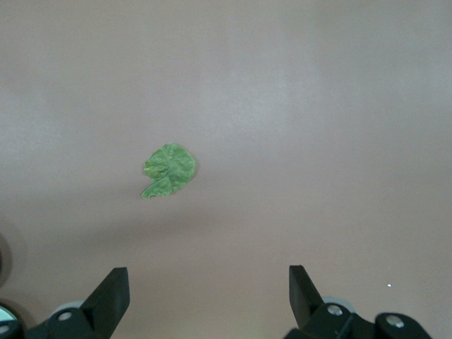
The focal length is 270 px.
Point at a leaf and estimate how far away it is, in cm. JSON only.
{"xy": [170, 167], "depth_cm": 63.4}
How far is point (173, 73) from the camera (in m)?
0.61
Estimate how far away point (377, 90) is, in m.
0.64
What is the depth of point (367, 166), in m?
0.66
